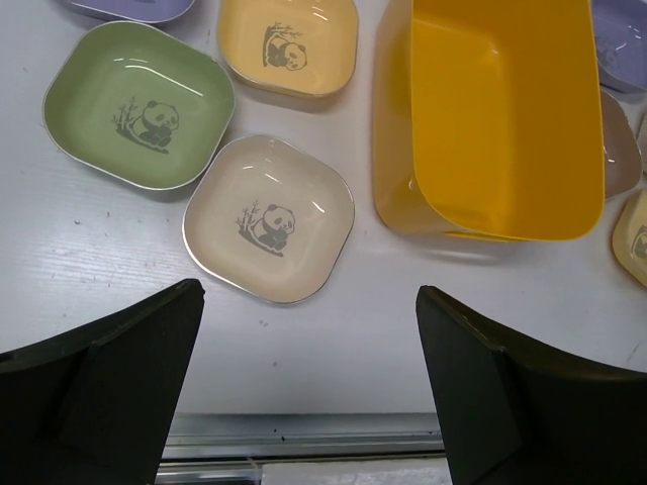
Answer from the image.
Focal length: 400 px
(1) which is farther from the gripper fingertips, the cream panda plate located at (270, 214) or the yellow plate located at (293, 47)?
a. the yellow plate
b. the cream panda plate
Solution: a.
(2) The cream panda plate located at (270, 214) is where the green plate located at (137, 106) has to end up. Which way does it move, left or right?
a. right
b. left
Solution: a.
(3) Which is it in the photo: is the cream panda plate located at (270, 214) up or down from the green plate located at (137, 106)?
a. down
b. up
Solution: a.
